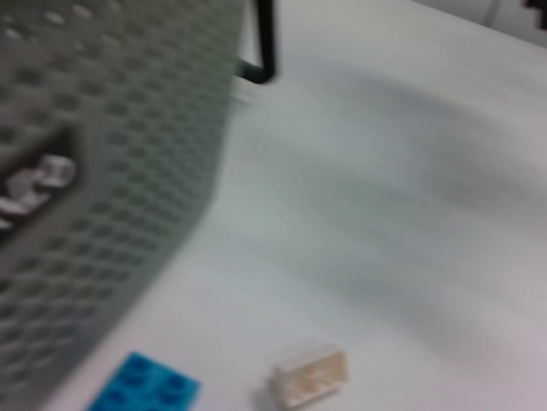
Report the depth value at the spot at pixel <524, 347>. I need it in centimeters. 26.7cm.
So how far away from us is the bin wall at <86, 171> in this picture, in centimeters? 14.9cm.
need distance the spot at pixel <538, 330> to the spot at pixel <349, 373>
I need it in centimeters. 11.6cm.
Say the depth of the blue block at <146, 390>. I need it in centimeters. 19.7cm.
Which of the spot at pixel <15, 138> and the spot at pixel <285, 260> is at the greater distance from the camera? The spot at pixel <285, 260>.
